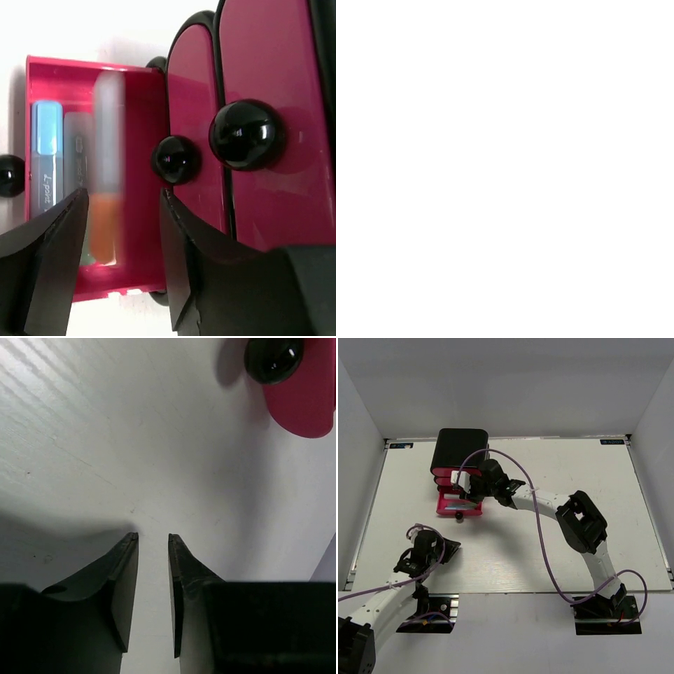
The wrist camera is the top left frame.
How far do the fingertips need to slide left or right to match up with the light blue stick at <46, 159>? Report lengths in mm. I'd say 59 mm left.
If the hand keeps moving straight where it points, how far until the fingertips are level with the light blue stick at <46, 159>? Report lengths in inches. About 2.1 in.
